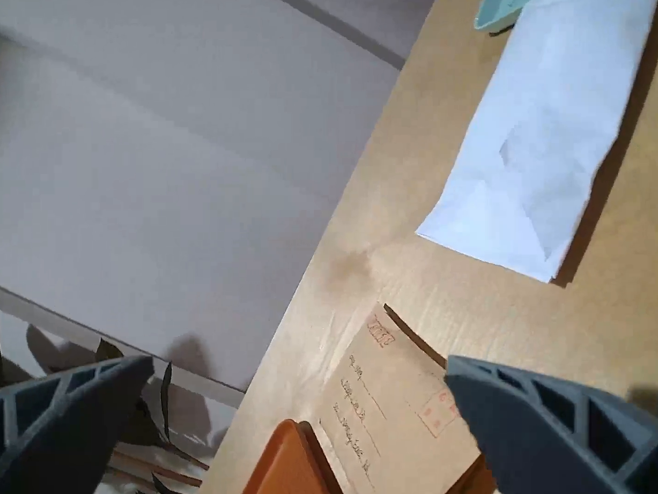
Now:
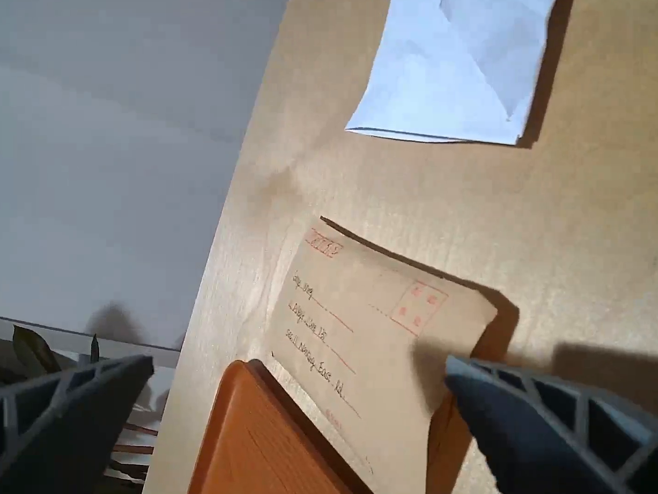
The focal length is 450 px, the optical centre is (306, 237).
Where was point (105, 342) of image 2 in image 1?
[178, 370]
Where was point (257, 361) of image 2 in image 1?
[306, 423]
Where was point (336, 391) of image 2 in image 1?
[364, 468]
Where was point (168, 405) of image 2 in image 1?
[223, 443]
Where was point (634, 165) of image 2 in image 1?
[643, 325]
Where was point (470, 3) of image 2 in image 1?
[527, 153]
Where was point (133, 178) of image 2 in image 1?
[232, 221]
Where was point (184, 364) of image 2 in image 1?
[245, 408]
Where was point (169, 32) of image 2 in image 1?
[286, 95]
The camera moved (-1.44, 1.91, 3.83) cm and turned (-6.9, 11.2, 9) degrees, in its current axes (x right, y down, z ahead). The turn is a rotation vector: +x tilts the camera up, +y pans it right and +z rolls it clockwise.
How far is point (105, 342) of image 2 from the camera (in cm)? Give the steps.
Same point in image 1: (178, 370)
Lens distortion: small
With the camera's turn undone = (178, 370) rotated by (6.9, -11.2, -9) degrees = (102, 346)
Parallax in y = 346 - 342 = 4 px, too small to triangulate
Depth by eye ~ 144.4 cm
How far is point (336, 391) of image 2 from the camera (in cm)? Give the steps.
Same point in image 1: (364, 468)
Lens distortion: too large to triangulate
Depth by eye ~ 21.4 cm
